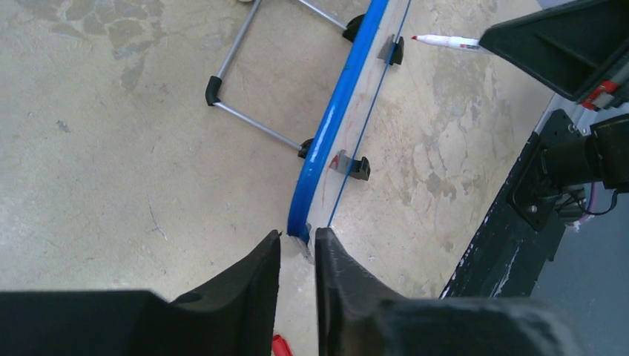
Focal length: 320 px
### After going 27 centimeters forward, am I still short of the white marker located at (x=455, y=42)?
Nope

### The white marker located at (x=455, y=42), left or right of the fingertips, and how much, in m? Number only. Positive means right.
+0.120

